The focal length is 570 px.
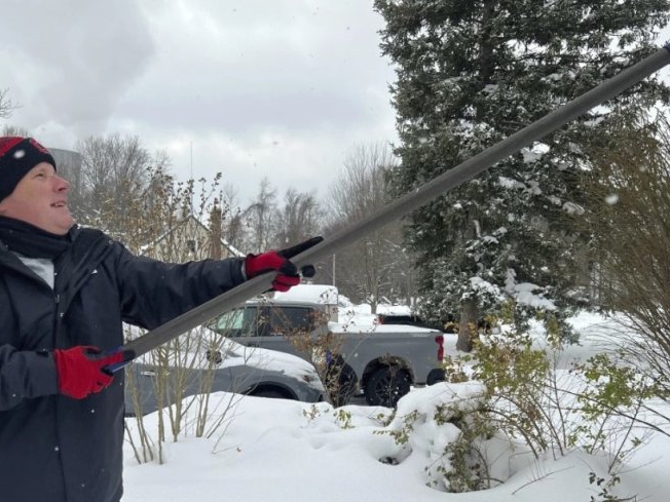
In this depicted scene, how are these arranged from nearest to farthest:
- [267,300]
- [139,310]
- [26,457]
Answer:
[26,457] < [139,310] < [267,300]

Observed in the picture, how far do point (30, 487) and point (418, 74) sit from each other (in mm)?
13432

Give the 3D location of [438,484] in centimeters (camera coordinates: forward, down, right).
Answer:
(367, 150, 67)

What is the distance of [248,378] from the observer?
583 centimetres

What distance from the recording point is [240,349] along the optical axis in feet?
20.9

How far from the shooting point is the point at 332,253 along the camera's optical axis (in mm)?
1666

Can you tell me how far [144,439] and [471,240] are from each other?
10.8 m

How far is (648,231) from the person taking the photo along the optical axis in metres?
3.07

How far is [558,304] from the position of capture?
13526 mm

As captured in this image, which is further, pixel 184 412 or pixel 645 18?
pixel 645 18

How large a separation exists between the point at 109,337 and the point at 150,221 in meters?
3.28

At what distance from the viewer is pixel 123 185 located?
497 centimetres

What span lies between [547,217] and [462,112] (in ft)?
10.6

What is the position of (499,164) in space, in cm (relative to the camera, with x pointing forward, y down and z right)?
(1319, -200, 382)

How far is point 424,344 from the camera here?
8758mm

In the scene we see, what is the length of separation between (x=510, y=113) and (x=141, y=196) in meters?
10.2

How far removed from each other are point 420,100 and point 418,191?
499 inches

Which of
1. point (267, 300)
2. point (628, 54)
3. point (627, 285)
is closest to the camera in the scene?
point (627, 285)

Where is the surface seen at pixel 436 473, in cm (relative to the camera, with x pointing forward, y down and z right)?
(370, 145, 66)

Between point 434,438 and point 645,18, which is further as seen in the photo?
point 645,18

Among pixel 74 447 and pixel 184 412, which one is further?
pixel 184 412

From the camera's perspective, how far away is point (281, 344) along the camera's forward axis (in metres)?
8.11

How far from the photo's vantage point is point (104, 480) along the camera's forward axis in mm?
1557
